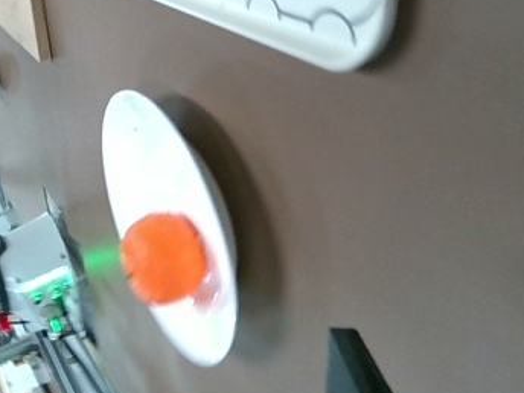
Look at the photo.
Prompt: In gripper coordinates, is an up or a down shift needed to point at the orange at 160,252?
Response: Down

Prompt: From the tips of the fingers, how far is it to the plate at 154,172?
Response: 35 cm

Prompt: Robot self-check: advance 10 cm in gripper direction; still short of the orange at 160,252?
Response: Yes

